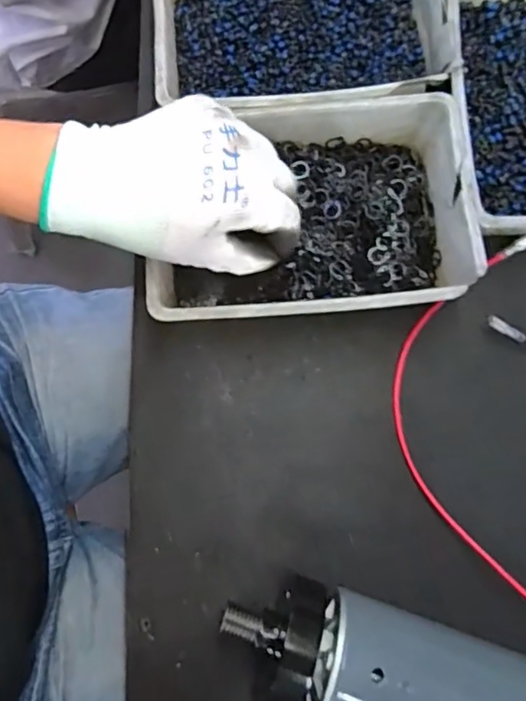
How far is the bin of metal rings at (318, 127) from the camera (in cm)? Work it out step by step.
Endpoints: (145, 269), (484, 243)
Real span ≈ 22.7 cm
Apparent span = √((484 - 145)² + (269 - 243)²) = 340 px
Focal length ≈ 610 px
Depth = focal length × real span / apparent span = 610 × 22.7 / 340 = 40.7 cm
